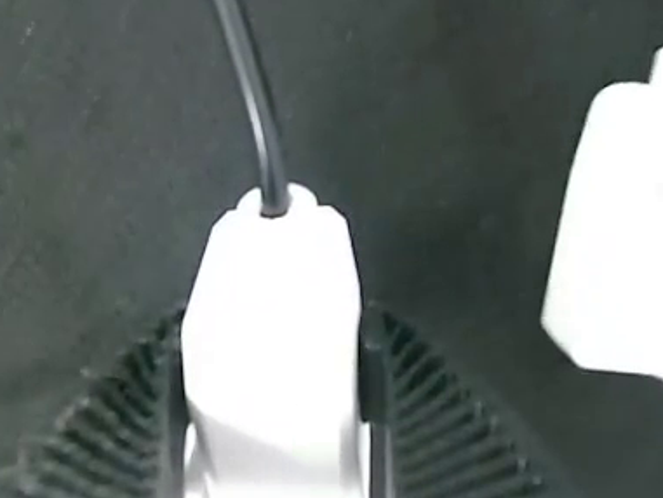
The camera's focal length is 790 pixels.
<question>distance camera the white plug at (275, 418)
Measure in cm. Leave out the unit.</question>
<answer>11.1</answer>
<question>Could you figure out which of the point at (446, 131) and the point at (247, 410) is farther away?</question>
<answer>point at (446, 131)</answer>
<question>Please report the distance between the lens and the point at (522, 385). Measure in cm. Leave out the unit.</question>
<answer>15.9</answer>
